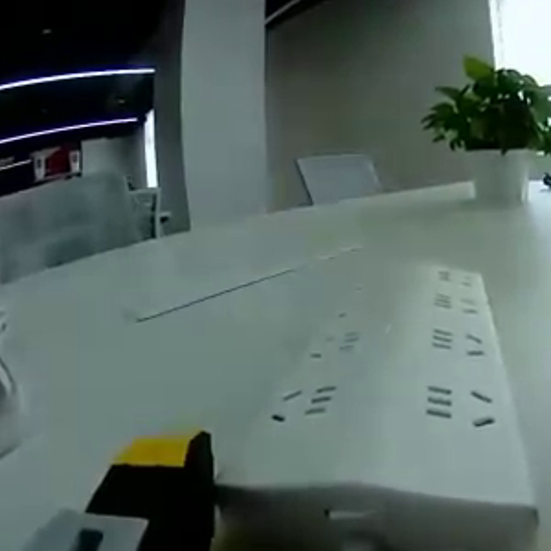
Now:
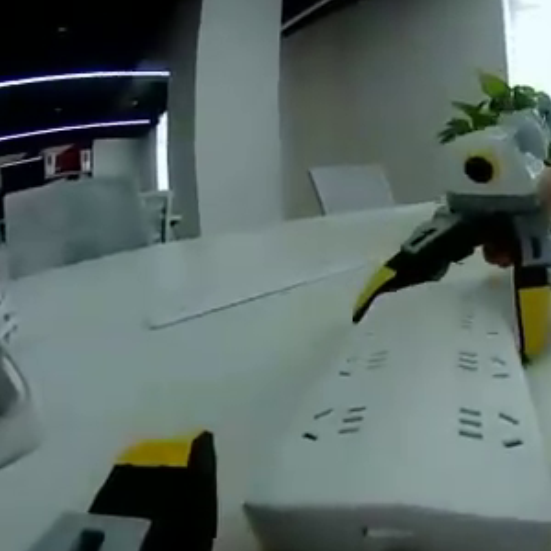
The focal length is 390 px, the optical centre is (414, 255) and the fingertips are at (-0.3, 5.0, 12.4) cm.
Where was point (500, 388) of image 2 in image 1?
[473, 366]
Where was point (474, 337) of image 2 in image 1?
[450, 315]
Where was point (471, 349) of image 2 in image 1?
[445, 328]
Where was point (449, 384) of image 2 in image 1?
[420, 363]
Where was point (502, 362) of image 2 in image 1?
[477, 340]
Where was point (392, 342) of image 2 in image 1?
[364, 323]
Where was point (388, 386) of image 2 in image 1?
[358, 366]
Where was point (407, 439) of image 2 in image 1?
[374, 417]
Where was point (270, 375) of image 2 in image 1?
[252, 362]
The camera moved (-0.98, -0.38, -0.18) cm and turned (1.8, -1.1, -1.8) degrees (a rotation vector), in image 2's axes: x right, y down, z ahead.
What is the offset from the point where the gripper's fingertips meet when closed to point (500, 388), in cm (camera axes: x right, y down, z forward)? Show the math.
Match in image 1: (473, 366)
Lens distortion: too large to triangulate
Estimated depth ≈ 14.3 cm
Right of the camera ≈ 3.4 cm
Down from the camera ≈ 5.2 cm
From the fingertips = (right, down, depth) − fingertips = (3.4, 5.2, 14.3) − (-0.3, 5.0, 12.4) = (3.7, 0.2, 1.9) cm
Would the fingertips close on that exact spot? no
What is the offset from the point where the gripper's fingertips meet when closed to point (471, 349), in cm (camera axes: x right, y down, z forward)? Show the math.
Match in image 1: (445, 328)
Lens distortion: small
With the camera's turn undone = (445, 328) rotated by (-1.8, 1.1, 1.8) degrees = (450, 342)
Parallax in x = 450 − 471 = -21 px
Pixels from centre = 450 − 414 = 36 px
Depth = (focal length × move right − pixels from centre × move ahead) / parallax = (390 × (-0.98) − 36 × (-0.18)) / (-21) = (-382.2 − (-6.48)) / (-21) = -375.72 / (-21) = 17.9 cm
Right of the camera = (x − centre x) × depth / focal length = (471 − 414) × 17.9 / 390 = 2.6 cm
Down from the camera = (y − centre y) × depth / focal length = (349 − 255) × 17.9 / 390 = 4.3 cm
From the fingertips = (right, down, depth) − fingertips = (2.6, 4.3, 17.9) − (-0.3, 5.0, 12.4) = (2.9, -0.7, 5.5) cm
Would the fingertips close on that exact spot? no
